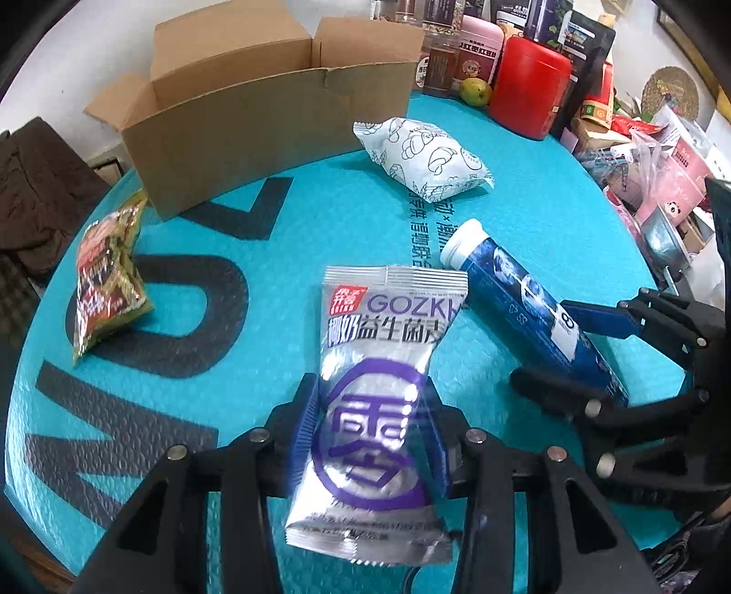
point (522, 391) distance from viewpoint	12cm.
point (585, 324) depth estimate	13cm.
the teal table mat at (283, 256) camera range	16cm.
